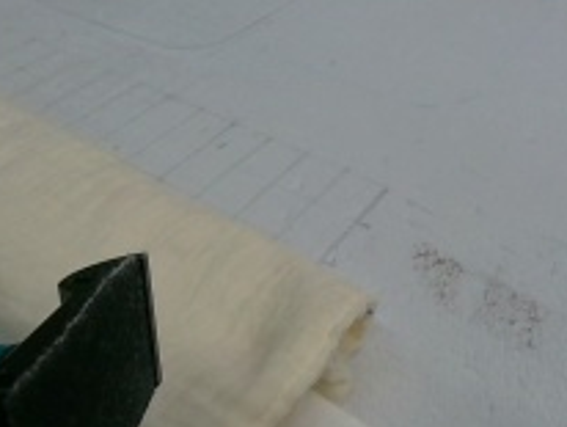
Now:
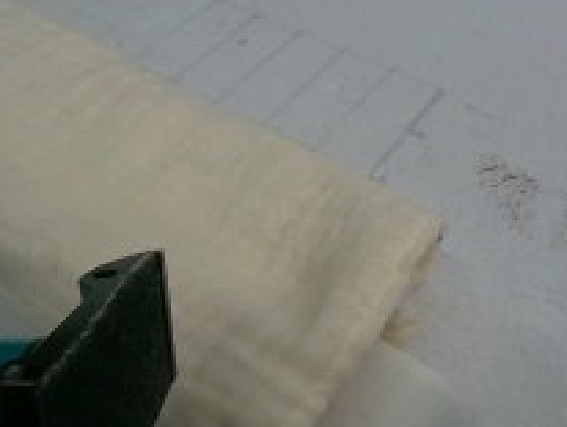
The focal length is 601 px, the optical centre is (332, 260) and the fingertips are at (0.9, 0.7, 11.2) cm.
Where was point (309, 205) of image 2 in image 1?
[264, 284]
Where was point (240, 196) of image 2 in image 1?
[209, 277]
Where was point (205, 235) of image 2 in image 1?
[178, 308]
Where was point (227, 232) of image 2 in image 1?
[196, 306]
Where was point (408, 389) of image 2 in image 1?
out of view
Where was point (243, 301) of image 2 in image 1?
[204, 361]
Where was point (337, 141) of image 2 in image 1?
[295, 232]
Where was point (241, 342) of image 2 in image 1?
[200, 392]
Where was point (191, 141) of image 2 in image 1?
[171, 231]
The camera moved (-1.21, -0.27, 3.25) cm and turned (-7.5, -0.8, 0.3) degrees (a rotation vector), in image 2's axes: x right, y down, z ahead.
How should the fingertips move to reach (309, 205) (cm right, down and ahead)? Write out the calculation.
In image 1: (264, 284)
Lens distortion: small
Corrected for the turn = (264, 284) rotated by (7.5, 0.8, -0.3) degrees = (272, 206)
Disparity in x = 272 - 309 = -37 px
Pixels from centre = 272 - 332 = -60 px
Depth = (focal length · move right - pixels from centre · move ahead) / disparity = (601 · (-1.21) - (-60) · 3.25) / (-37) = (-727.21 - (-195)) / (-37) = -532.21 / (-37) = 14.4 cm
Right of the camera = (x - centre x) · depth / focal length = (309 - 332) · 14.4 / 601 = -0.6 cm
Down from the camera = (y - centre y) · depth / focal length = (205 - 260) · 14.4 / 601 = -1.3 cm
From the fingertips = (right, down, depth) - fingertips = (-0.6, -1.3, 14.4) - (0.9, 0.7, 11.2) = (-1.5, -2.0, 3.2) cm
Would closing now pinch that exact spot? no
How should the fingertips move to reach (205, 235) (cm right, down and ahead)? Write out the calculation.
In image 1: (178, 308)
Lens distortion: small
Corrected for the turn = (178, 308) rotated by (7.5, 0.8, -0.3) degrees = (187, 230)
Disparity in x = 187 - 205 = -18 px
Pixels from centre = 187 - 332 = -145 px
Depth = (focal length · move right - pixels from centre · move ahead) / disparity = (601 · (-1.21) - (-145) · 3.25) / (-18) = (-727.21 - (-471.25)) / (-18) = -255.96 / (-18) = 14.2 cm
Right of the camera = (x - centre x) · depth / focal length = (205 - 332) · 14.2 / 601 = -3.0 cm
Down from the camera = (y - centre y) · depth / focal length = (235 - 260) · 14.2 / 601 = -0.6 cm
From the fingertips = (right, down, depth) - fingertips = (-3.0, -0.6, 14.2) - (0.9, 0.7, 11.2) = (-3.9, -1.3, 3.0) cm
Would closing now pinch that exact spot? no
